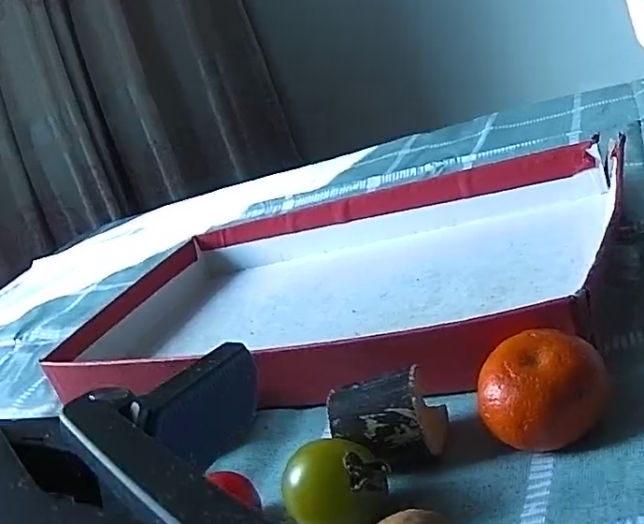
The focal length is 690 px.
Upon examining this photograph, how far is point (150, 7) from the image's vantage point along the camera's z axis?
133.8 cm

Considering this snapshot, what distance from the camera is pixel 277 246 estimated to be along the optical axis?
1.655 feet

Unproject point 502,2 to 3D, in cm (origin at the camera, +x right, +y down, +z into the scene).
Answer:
(30.6, -45.4, 113.9)

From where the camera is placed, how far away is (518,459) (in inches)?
8.84

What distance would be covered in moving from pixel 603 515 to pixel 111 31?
119.9 centimetres

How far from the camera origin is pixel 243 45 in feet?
4.858

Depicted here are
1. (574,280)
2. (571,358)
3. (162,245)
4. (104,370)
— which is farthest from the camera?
(162,245)

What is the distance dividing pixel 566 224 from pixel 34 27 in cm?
100.0

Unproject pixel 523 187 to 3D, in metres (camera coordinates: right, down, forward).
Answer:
(0.123, -0.045, 0.413)

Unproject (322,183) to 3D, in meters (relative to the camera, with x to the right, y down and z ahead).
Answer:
(0.000, -0.077, 0.697)

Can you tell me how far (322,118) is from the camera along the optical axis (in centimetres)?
148.5

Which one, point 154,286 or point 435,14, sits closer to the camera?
point 154,286

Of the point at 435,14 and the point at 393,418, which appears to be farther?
the point at 435,14

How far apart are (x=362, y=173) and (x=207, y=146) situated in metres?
0.800

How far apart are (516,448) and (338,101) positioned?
128.0cm

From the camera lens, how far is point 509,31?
1155 millimetres

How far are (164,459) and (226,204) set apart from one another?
0.690 meters

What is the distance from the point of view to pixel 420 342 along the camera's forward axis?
0.867 feet

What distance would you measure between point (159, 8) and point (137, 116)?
10.76 inches

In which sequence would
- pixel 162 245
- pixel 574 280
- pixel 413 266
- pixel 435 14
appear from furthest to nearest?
pixel 435 14 → pixel 162 245 → pixel 413 266 → pixel 574 280

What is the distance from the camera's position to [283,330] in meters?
0.395

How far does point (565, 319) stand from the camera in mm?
239

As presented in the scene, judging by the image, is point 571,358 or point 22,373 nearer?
point 571,358
